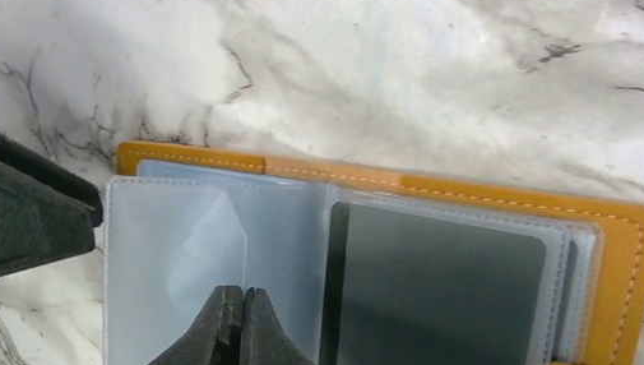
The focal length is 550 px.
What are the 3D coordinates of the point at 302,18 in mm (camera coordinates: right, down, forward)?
(-6, -46, 159)

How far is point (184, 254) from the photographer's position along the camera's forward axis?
149 mm

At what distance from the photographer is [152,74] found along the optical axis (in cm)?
18.8

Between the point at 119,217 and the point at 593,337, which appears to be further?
the point at 119,217

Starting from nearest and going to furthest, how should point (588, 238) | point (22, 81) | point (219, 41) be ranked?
point (588, 238) → point (219, 41) → point (22, 81)

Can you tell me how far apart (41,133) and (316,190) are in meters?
0.131

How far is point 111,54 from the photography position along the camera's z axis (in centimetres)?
19.5

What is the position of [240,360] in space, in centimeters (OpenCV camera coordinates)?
(-1.4, 3.1, 9.4)

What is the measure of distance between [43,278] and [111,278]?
0.102 metres

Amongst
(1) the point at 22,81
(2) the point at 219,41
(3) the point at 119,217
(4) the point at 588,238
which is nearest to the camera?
(4) the point at 588,238

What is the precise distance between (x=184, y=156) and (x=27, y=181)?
55 millimetres

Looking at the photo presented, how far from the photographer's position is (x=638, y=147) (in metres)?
0.127

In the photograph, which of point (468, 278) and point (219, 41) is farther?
point (219, 41)

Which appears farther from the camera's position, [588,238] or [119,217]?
[119,217]

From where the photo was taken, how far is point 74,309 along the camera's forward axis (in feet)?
0.735

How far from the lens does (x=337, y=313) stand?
0.515 feet

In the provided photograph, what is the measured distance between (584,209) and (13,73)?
216mm

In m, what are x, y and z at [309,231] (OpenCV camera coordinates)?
(-0.004, 0.014, 0.157)

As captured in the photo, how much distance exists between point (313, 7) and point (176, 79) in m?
0.054

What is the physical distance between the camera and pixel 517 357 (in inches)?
5.21

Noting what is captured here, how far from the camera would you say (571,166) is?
5.23 inches

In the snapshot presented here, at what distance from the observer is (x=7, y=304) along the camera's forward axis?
249 millimetres

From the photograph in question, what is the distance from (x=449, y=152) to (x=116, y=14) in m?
0.125
